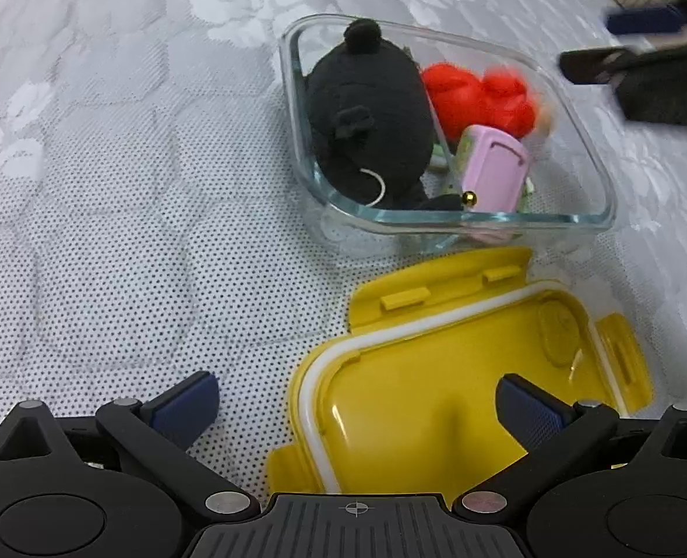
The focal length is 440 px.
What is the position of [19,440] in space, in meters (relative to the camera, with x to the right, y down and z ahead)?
(-0.072, 0.036, 0.073)

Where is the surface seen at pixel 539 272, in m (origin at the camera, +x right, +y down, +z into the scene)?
(0.123, -0.004, 0.256)

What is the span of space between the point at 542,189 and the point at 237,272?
22.3 cm

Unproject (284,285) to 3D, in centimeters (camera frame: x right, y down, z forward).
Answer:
(-2.7, 0.3, 20.2)

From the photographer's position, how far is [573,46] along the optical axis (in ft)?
1.458

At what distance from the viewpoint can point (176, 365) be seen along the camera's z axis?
0.563 ft

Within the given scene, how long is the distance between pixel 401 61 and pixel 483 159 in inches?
2.63

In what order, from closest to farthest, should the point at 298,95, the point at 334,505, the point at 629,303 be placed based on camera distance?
the point at 334,505 → the point at 298,95 → the point at 629,303

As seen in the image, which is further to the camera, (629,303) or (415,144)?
(629,303)

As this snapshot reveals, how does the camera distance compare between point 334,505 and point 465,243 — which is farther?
point 465,243

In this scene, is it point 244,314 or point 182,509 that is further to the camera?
point 244,314

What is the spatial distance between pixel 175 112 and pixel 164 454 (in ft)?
0.667

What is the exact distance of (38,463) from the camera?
0.061m

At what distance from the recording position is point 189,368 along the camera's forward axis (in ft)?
0.565

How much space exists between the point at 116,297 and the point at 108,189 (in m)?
0.058

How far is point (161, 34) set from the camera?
0.244 m

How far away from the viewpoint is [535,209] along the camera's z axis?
0.276 meters

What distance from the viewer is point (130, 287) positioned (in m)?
0.176

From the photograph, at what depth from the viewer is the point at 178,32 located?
0.249 meters

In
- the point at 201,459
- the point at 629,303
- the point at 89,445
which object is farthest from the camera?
the point at 629,303

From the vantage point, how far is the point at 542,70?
10.29 inches

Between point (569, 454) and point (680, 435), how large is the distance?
0.032 meters

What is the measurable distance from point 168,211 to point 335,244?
0.085 metres
